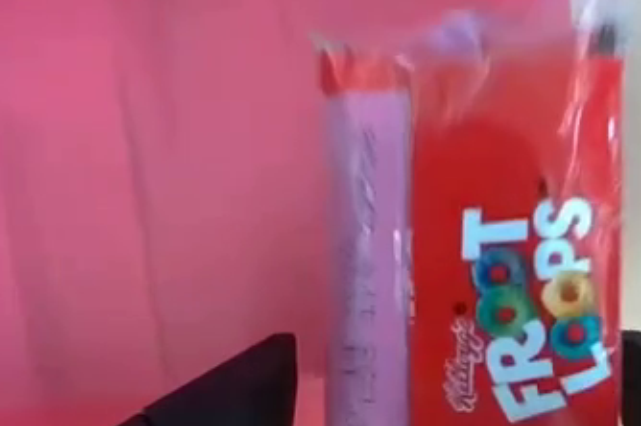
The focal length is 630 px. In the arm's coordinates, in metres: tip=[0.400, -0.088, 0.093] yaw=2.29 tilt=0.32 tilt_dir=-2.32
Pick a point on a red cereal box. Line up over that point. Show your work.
Red cereal box: at (474, 377)
Going straight down, the gripper lands at: (471, 366)
Gap right in the image ≈ -0.002 m
Gap up in the image ≈ 0.004 m
Image right, in the arm's axes = (cos(yaw), sin(yaw)) = (cos(2.29), sin(2.29)) = (-0.659, 0.752)
Image up, in the arm's axes = (-sin(yaw), cos(yaw)) = (-0.752, -0.659)
Move = gap right × image right + gap up × image up = -0.002 × (-0.659, 0.752) + 0.004 × (-0.752, -0.659) = (-0.002, -0.004) m
New position = tip + move = (0.400, -0.088) + (-0.002, -0.004) = (0.398, -0.092) m
Distance to move = √((-0.002)² + (-0.004)²) = 0.004 m
Lined up before moving (within 0.02 m)? 0.004 < 0.02, so yes
